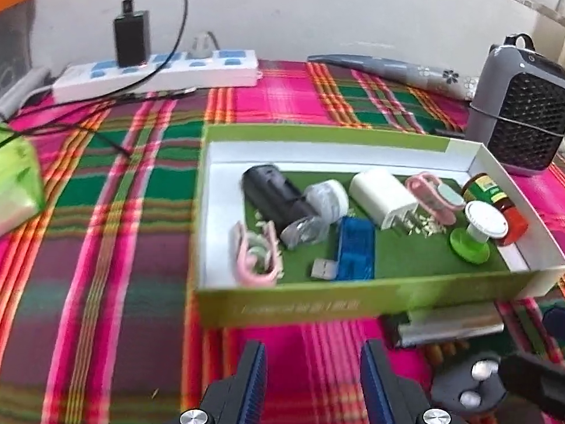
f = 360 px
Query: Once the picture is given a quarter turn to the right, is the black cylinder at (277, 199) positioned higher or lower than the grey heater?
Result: higher
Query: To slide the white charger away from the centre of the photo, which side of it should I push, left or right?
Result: left
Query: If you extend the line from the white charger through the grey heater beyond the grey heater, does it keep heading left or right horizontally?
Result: right
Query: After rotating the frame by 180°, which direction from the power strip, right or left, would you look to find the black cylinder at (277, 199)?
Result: left
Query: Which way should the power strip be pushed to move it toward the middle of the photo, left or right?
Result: right
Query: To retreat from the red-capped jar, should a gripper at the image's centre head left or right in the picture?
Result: left
